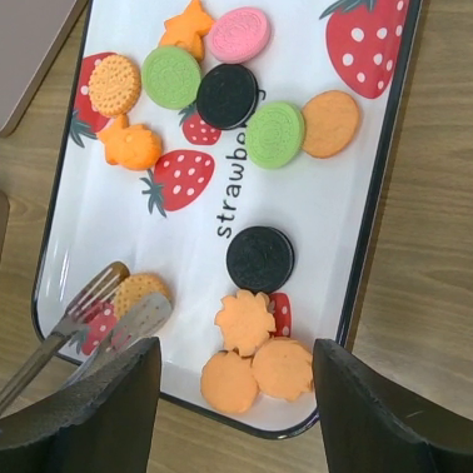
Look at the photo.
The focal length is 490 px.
Q: If someone slid the orange cookie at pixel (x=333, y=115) over to the white strawberry-print tray at pixel (x=340, y=38), would it travel up or down in the frame?
A: up
Q: To place the white strawberry-print tray at pixel (x=340, y=38) at the horizontal centre of the image, should we move it left or right?
A: left
Q: Compared with 2 cm, is the orange cookie wider? (Y/N)
A: Y.
Q: To get the orange cookie to the horizontal middle of the wrist-camera image, which way does it need to be moved sideways?
A: left
